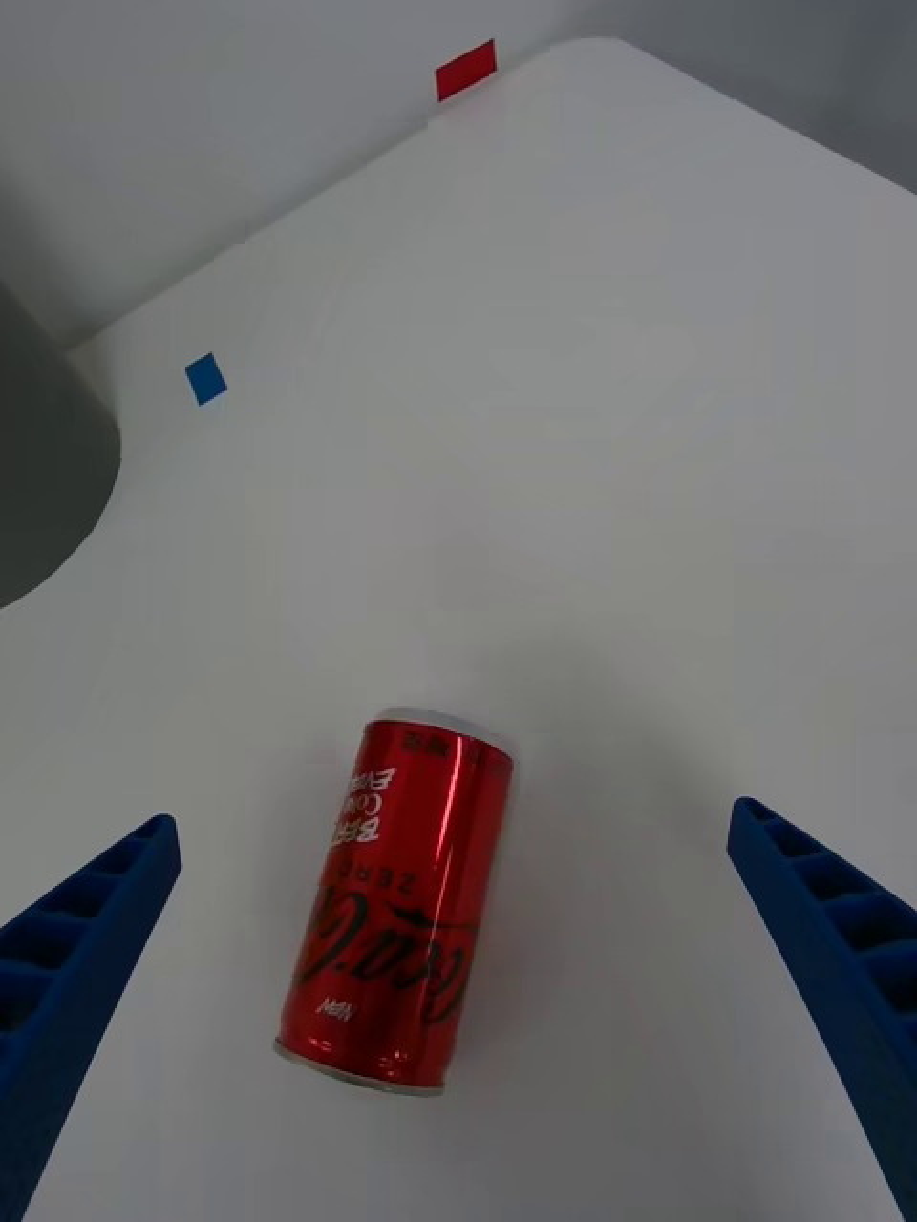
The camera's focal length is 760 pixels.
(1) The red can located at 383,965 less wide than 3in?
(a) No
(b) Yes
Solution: b
